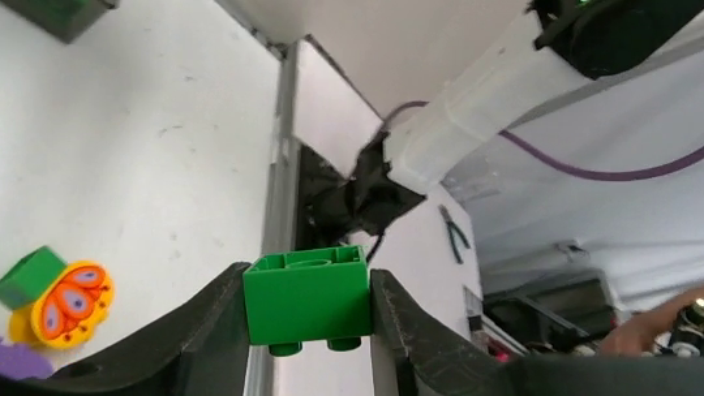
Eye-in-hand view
Report the depth value at the small green block at 21,287. I need it in centimetres. A rough figure will do. -> About 30 centimeters.
Measure the small green block at 21,287 for me, longest side. I need it in centimetres. A rough figure will do. -> About 4 centimeters.
check: width of the small green block at 21,287 < 1 centimeter? Yes or no? -> No.
